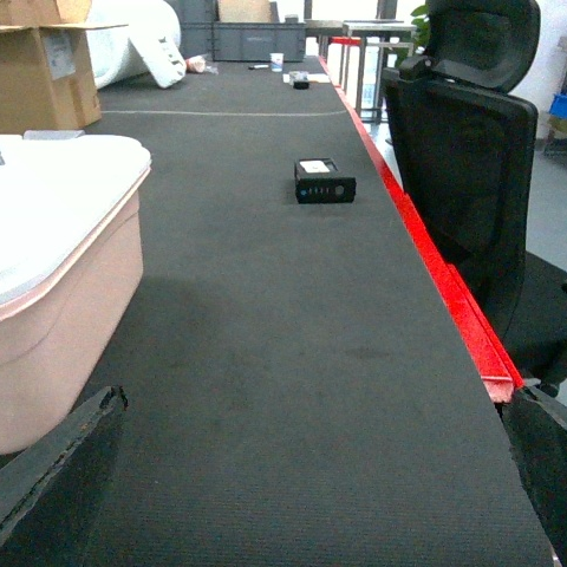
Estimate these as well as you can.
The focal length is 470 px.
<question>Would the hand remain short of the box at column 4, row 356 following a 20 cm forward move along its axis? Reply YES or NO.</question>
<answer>NO.</answer>
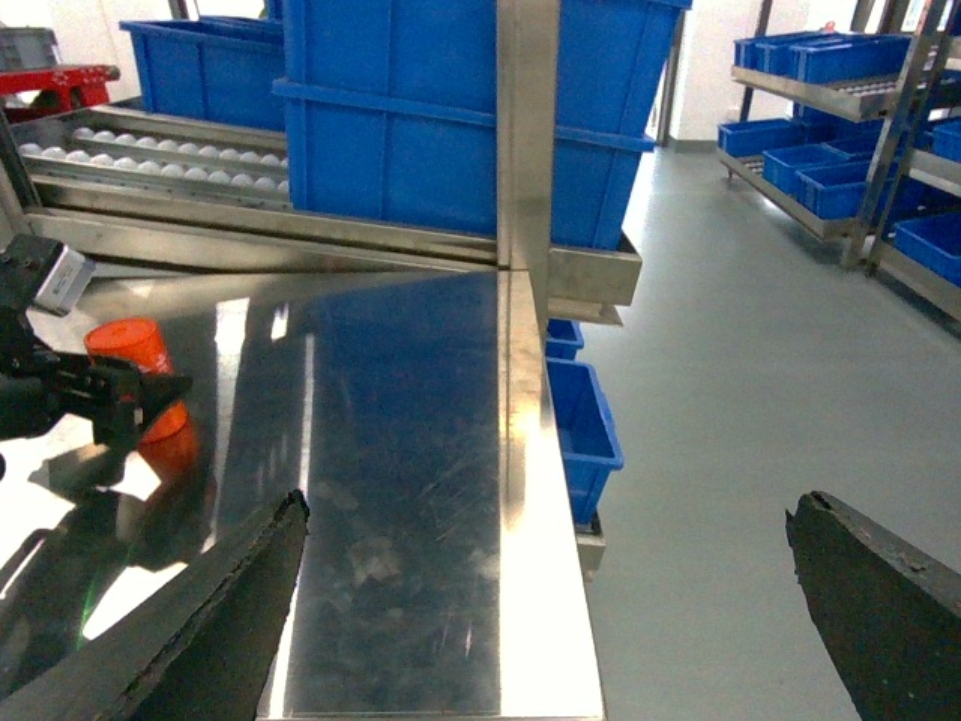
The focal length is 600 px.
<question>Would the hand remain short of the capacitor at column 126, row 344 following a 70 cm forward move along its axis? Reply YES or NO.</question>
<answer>NO.</answer>
